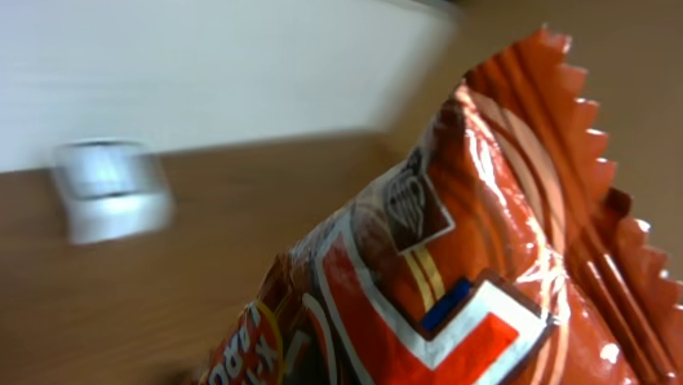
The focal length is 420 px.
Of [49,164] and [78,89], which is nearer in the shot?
[78,89]

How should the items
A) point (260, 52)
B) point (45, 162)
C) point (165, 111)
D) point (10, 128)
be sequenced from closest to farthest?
point (10, 128), point (45, 162), point (165, 111), point (260, 52)

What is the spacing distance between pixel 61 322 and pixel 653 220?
1.046 meters

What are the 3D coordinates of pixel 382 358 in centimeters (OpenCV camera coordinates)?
(0.7, 2.9, 7.2)

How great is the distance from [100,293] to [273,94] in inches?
19.21

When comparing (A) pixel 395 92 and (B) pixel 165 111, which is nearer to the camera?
(B) pixel 165 111

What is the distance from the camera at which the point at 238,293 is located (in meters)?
0.628

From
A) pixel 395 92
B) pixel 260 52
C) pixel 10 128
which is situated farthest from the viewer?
pixel 395 92

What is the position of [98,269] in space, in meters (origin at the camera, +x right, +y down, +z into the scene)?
(-0.319, 0.101, 0.551)

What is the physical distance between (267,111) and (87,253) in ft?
1.483

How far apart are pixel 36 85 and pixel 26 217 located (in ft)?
0.563

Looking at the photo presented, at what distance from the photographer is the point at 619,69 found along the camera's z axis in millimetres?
838

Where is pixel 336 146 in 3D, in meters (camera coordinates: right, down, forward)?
(-0.013, -0.118, 1.083)

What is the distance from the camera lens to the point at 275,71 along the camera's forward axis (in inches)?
31.89

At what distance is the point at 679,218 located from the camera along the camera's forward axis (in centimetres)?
82.4

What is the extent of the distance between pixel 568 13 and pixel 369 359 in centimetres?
102.1

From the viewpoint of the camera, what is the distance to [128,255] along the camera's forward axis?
58.5 cm

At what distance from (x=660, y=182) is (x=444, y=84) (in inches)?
20.76

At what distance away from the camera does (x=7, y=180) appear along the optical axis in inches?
22.68

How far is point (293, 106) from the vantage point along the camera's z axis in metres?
0.931

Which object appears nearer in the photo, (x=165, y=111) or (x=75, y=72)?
(x=75, y=72)

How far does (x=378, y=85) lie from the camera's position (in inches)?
44.38

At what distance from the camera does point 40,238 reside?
0.542m
